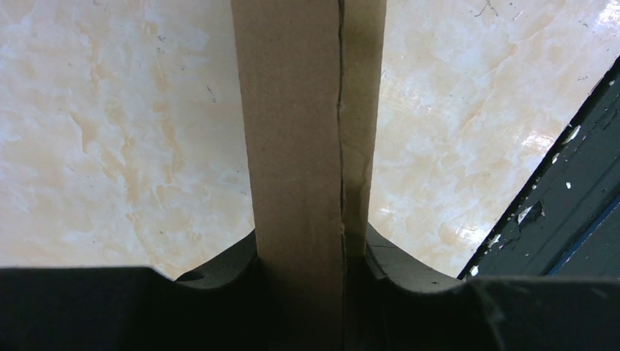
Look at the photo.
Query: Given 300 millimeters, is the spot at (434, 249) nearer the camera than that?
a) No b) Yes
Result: b)
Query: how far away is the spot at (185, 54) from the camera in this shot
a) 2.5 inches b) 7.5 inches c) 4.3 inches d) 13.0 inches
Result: b)
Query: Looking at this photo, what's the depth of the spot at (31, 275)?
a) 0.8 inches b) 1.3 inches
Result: b)
